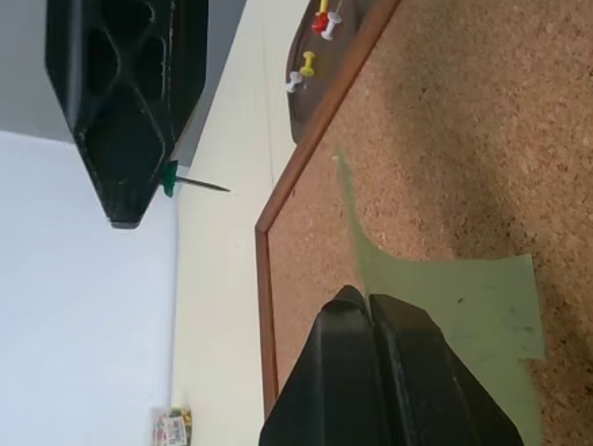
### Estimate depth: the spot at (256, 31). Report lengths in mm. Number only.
565

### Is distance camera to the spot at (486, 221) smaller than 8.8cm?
no

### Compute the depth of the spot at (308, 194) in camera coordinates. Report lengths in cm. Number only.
28.4

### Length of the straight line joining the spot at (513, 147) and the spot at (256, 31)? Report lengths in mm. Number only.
470

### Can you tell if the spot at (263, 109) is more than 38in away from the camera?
no

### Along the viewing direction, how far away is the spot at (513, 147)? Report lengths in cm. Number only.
14.0

